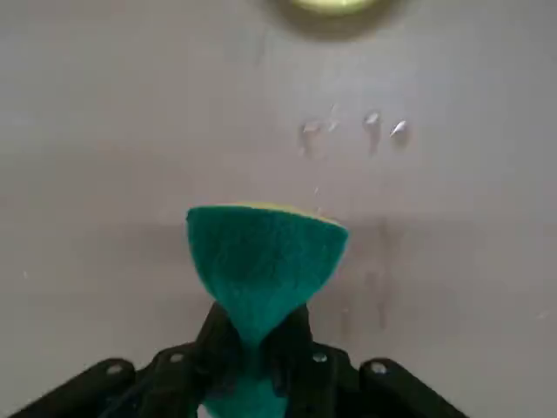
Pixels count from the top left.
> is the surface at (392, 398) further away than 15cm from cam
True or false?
False
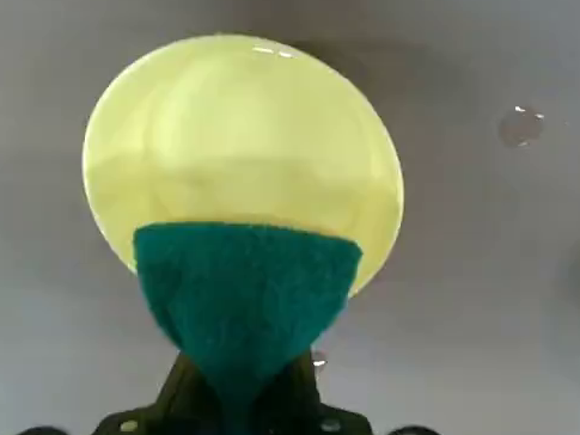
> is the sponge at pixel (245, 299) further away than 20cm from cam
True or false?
False
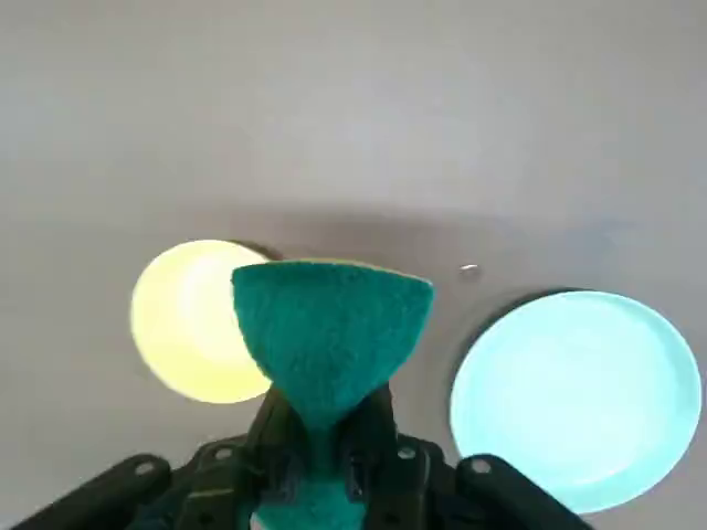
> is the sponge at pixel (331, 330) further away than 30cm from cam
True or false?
False
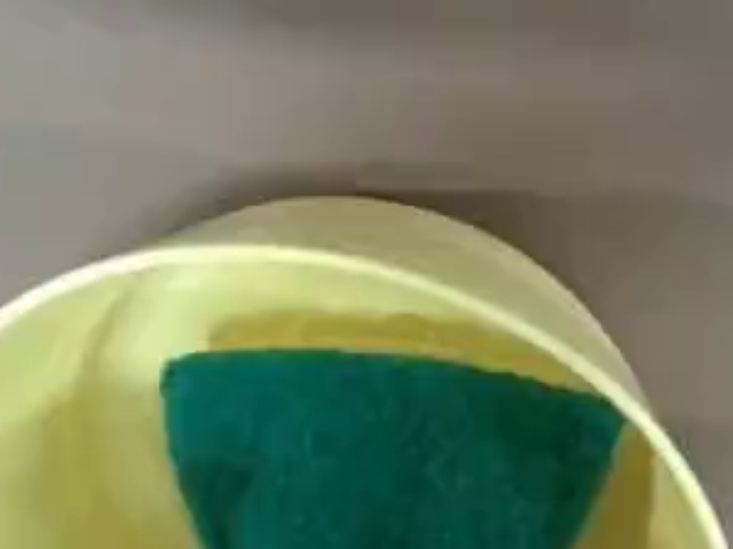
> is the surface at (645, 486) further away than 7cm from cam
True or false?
True
